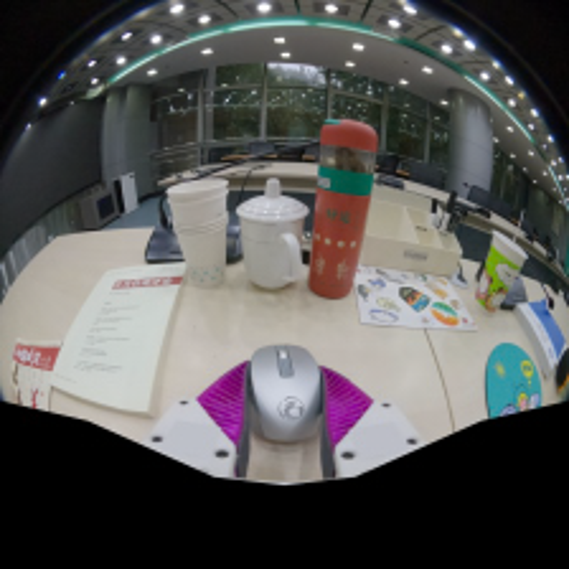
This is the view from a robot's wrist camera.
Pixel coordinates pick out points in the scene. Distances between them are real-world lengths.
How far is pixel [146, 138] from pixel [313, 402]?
5.71 metres
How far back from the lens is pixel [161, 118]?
3.43 metres
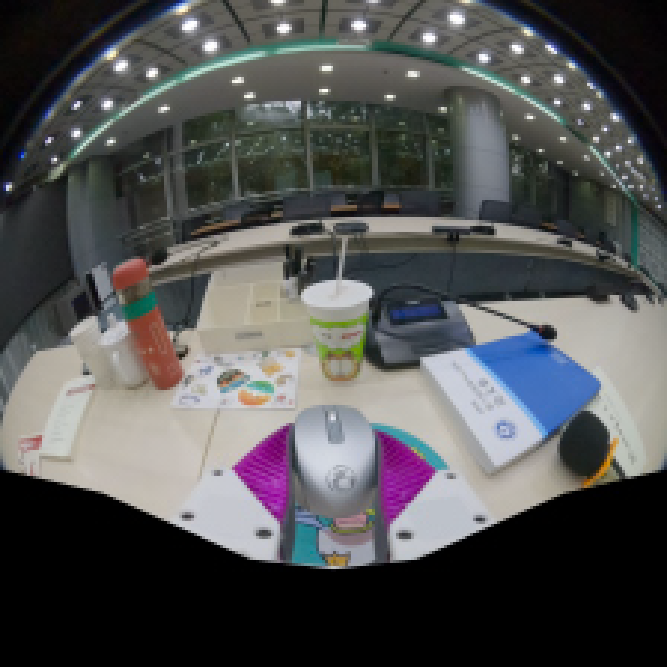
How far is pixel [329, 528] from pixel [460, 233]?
1.69 metres
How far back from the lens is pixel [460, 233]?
1.43 metres
